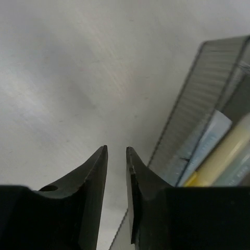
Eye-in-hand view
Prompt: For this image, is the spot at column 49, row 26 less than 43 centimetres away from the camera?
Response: yes

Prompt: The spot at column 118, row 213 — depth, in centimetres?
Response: Roughly 27.4 centimetres.

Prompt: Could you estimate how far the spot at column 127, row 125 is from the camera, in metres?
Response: Looks like 0.233 metres.

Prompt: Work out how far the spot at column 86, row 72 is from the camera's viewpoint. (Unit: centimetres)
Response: 20.2 centimetres, roughly.

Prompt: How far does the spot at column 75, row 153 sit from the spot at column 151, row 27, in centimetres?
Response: About 15.5 centimetres apart.

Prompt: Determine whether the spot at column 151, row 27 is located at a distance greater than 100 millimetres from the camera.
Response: yes

